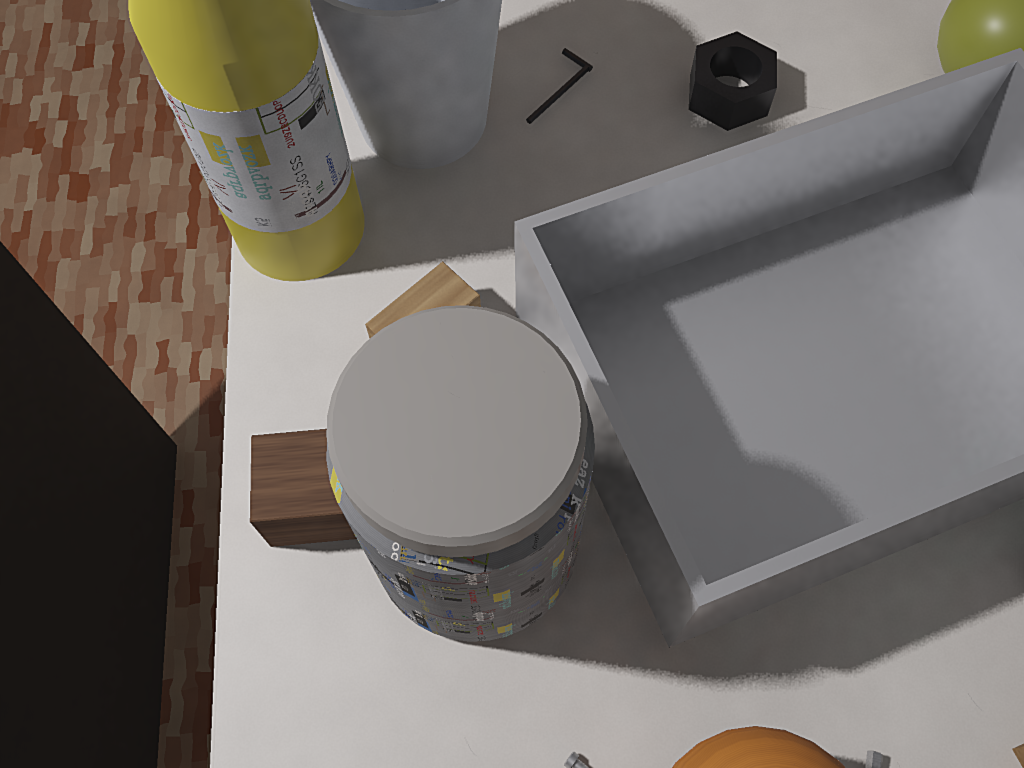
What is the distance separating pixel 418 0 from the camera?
0.467 meters

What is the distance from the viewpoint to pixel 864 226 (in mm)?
459

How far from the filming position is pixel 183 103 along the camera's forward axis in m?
0.351

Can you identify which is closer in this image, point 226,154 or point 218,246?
point 226,154

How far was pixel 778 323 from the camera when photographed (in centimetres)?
43.8

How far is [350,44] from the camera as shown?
396 millimetres

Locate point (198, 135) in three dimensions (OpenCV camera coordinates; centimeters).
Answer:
(-11.5, -9.1, 36.6)

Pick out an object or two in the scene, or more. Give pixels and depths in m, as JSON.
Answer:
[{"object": "nut", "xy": [739, 65], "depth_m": 0.492}, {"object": "bin", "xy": [799, 342], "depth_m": 0.434}]

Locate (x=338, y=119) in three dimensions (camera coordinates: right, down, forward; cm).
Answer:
(-6.9, -10.6, 40.0)

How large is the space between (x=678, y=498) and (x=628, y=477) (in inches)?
2.55

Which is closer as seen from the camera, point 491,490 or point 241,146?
point 491,490

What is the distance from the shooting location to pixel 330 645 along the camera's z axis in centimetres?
38.5

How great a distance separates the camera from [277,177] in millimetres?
385

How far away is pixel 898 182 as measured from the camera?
46.6cm

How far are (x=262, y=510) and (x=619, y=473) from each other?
0.435 feet

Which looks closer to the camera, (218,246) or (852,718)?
(852,718)

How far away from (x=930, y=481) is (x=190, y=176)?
3.453 ft

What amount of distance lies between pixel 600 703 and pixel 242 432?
7.22 inches
